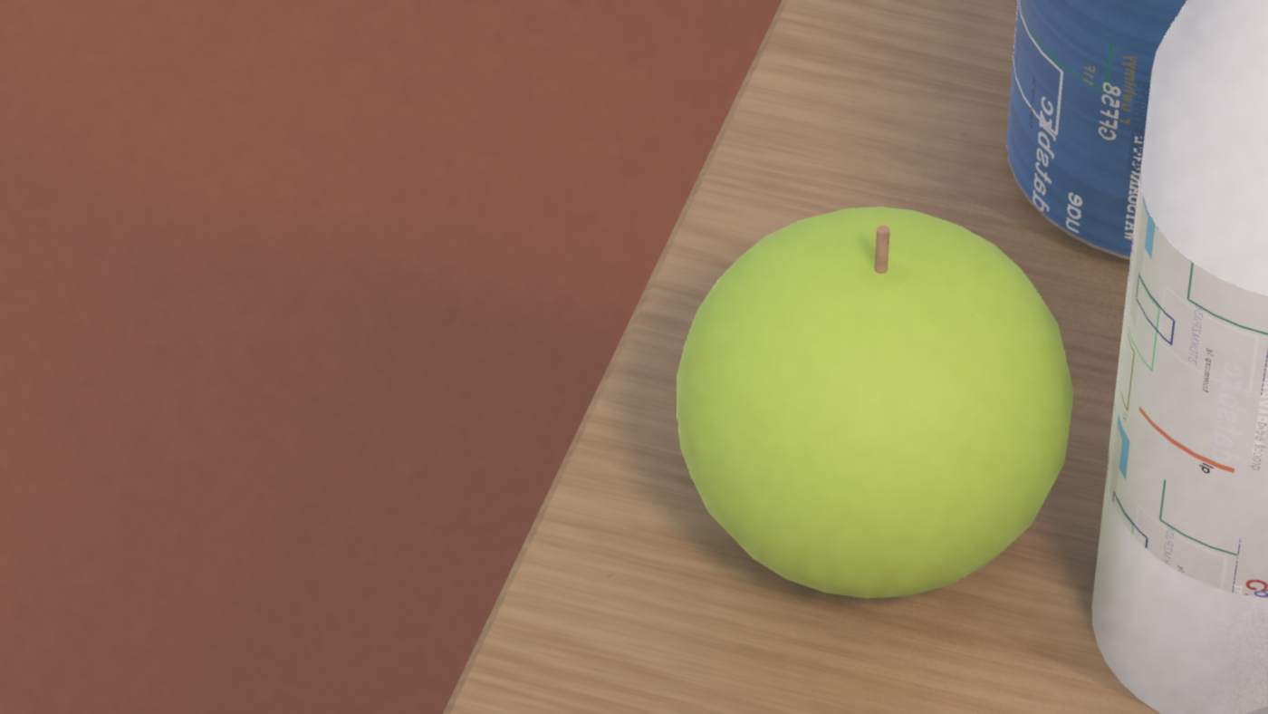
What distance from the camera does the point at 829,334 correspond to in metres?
0.788

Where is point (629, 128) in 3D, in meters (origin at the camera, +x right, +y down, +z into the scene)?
(-0.002, -0.114, 2.105)

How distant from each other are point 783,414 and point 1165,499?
0.072m

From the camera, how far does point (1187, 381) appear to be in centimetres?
75.1

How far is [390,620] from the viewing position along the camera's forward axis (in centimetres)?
187.2

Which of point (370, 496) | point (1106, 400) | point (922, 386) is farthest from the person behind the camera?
point (370, 496)

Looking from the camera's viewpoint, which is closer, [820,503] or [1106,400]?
[820,503]

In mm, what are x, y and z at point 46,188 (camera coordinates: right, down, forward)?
(-287, -83, 2074)

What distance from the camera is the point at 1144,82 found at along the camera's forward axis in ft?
2.824

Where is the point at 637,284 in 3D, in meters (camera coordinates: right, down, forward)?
(0.002, -0.035, 2.025)

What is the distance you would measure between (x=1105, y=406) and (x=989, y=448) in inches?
3.39

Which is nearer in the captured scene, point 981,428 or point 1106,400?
point 981,428

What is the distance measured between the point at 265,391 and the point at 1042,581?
3.826 feet

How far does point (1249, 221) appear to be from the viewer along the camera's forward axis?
0.718 metres

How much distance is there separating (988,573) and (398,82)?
1.319 m

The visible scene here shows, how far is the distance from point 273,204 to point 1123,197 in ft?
3.984

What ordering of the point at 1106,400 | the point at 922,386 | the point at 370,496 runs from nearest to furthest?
1. the point at 922,386
2. the point at 1106,400
3. the point at 370,496

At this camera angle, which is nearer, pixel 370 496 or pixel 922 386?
pixel 922 386

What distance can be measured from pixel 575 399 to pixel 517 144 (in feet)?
0.591

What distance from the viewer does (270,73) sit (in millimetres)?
2135

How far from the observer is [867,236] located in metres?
0.804

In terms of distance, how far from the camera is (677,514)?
848 mm

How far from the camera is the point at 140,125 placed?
210.7 centimetres
